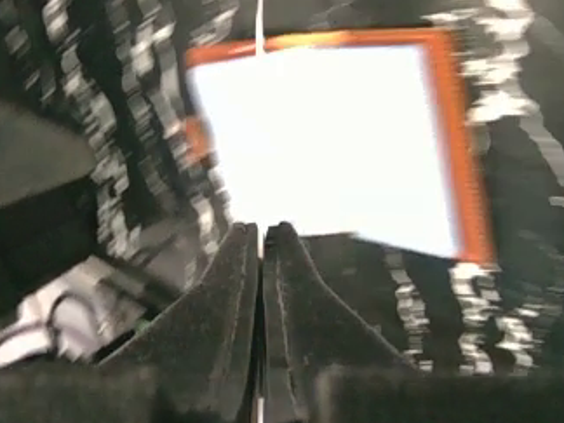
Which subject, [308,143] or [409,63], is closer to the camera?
[409,63]

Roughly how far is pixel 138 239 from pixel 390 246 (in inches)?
10.83

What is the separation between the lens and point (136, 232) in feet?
1.935

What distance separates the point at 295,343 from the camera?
0.088 metres

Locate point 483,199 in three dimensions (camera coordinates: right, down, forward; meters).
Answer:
(0.083, -0.005, 0.315)

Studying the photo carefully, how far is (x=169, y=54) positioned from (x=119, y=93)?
0.083m

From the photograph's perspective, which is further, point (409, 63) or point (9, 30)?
point (9, 30)

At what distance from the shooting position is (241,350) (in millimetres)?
87

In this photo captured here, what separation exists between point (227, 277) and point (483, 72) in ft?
0.665

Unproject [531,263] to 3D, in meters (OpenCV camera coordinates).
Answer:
(0.102, 0.021, 0.312)

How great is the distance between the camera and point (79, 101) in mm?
558

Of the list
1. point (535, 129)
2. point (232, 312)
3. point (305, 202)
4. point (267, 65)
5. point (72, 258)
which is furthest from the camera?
point (72, 258)

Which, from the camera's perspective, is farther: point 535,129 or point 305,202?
point 305,202

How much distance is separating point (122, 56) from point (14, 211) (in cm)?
19.3

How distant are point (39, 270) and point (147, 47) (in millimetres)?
250

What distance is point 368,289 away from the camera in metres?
0.403

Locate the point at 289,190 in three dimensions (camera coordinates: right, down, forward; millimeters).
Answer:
(4, -11, 380)

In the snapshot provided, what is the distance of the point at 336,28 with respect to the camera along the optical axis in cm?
33.0

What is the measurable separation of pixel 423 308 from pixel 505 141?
0.114 metres

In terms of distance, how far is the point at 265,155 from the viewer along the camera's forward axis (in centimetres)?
37.7

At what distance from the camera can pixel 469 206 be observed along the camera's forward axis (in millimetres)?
312

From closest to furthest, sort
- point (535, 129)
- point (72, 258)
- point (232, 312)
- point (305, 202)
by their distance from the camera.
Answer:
point (232, 312) < point (535, 129) < point (305, 202) < point (72, 258)

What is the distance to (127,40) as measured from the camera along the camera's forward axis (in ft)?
1.529
